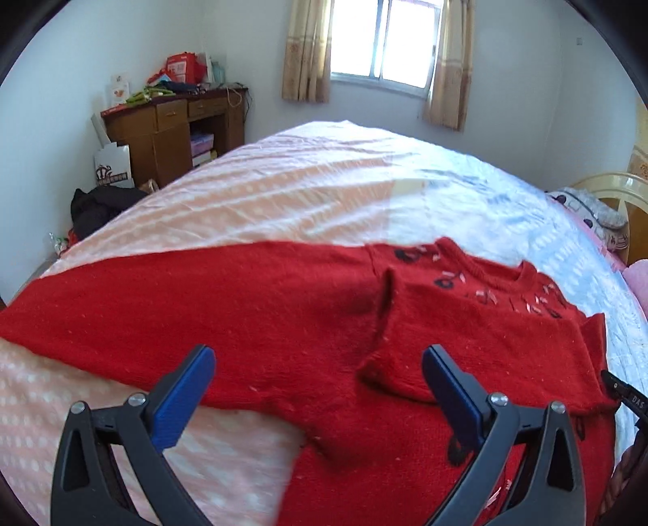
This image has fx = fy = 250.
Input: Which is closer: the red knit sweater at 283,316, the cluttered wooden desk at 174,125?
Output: red knit sweater
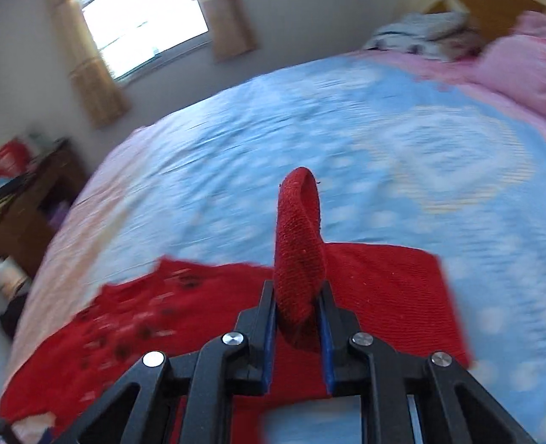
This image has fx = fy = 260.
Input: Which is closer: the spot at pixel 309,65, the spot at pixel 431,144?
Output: spot at pixel 431,144
